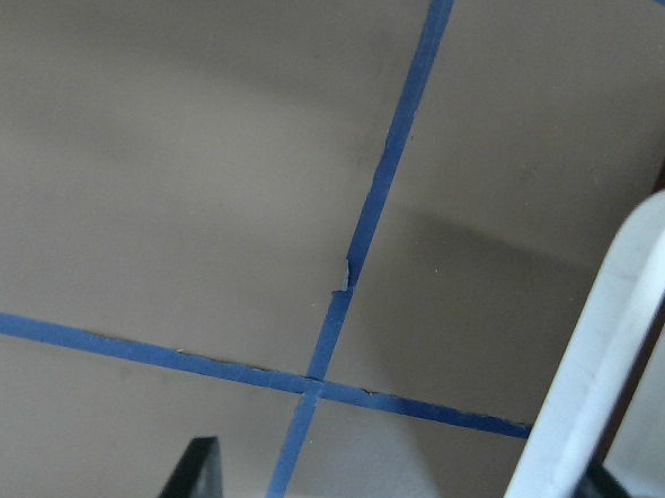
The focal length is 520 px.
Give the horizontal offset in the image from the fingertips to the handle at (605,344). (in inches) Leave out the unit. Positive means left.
-2.8
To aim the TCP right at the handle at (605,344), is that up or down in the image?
up
